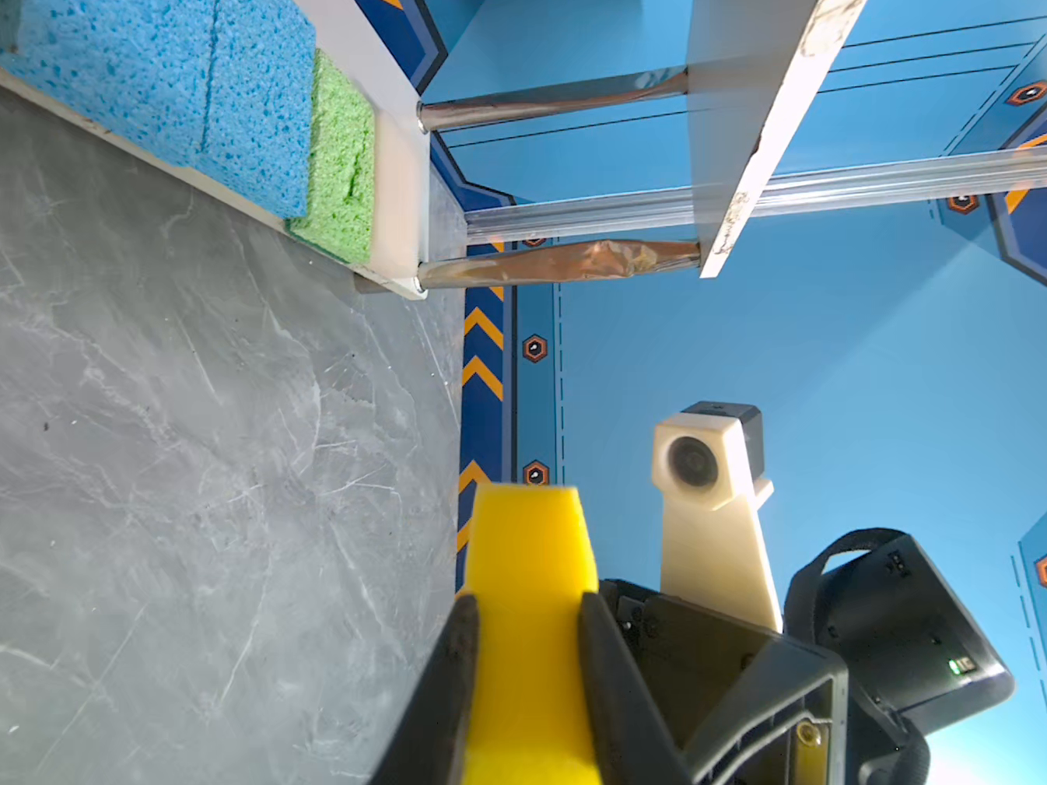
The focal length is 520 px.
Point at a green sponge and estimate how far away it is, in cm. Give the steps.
Location: (332, 228)
Endpoints: (326, 252), (354, 86)
Apparent size = sqrt((354 - 326)**2 + (252 - 86)**2) = 168 px
Actual size ~ 12.0 cm
Distance from the camera = focal length * actual size / apparent size = 520 * 12.0 / 168 = 37.1 cm
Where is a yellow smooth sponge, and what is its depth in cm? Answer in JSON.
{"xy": [529, 565], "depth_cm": 10.2}
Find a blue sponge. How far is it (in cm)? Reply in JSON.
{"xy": [104, 11], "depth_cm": 20.2}
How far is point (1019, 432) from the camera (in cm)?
71.2
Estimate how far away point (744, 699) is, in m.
0.157
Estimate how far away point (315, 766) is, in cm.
42.3
